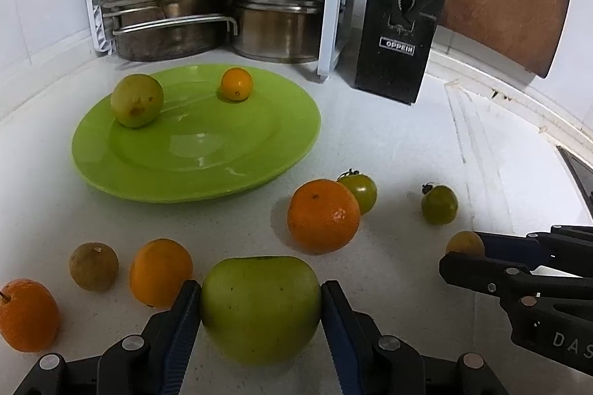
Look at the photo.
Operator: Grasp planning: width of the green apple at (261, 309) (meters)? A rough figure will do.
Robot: 0.05m
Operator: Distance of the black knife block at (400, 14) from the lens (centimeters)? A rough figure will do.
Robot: 25cm
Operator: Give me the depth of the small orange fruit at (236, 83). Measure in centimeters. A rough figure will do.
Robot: 26cm
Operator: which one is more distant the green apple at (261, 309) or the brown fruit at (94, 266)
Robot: the brown fruit
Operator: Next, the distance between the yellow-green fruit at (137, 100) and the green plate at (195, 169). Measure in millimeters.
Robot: 85mm
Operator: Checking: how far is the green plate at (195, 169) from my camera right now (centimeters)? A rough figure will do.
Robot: 21cm
